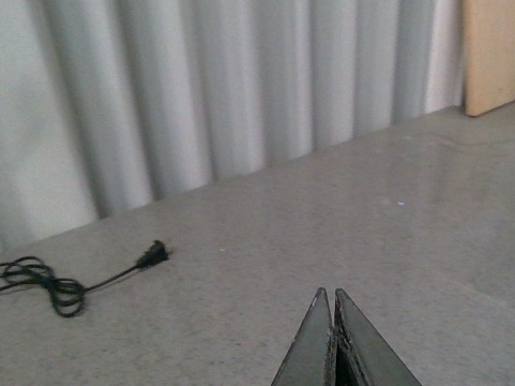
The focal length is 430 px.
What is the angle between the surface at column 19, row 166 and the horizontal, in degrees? 89°
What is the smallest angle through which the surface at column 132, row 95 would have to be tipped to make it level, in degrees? 86°
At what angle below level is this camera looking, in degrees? 23°
